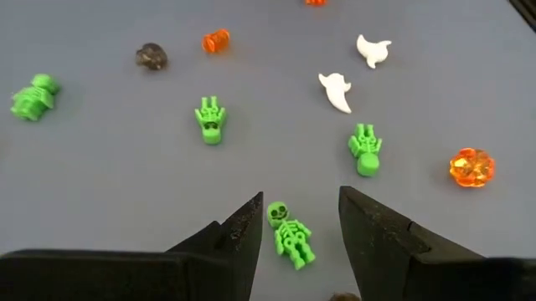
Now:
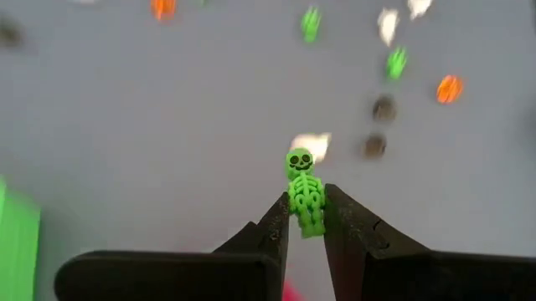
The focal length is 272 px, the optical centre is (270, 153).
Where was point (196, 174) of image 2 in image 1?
out of view
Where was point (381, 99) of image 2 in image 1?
hidden
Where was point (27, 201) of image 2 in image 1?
out of view
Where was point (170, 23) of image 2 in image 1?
out of view
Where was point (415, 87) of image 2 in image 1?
[412, 177]
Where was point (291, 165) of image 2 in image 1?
moved
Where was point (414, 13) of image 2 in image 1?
[372, 64]
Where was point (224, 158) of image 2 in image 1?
out of view
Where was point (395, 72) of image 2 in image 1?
[369, 163]
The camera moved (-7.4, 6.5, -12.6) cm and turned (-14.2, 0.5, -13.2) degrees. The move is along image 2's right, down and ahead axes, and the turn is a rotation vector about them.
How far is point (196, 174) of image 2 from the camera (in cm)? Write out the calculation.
Same point in image 1: out of view, so can't triangulate
Depth by eye ≈ 23.3 cm
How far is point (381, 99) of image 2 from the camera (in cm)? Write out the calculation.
Same point in image 1: hidden, so can't triangulate
Depth by eye ≈ 27.2 cm
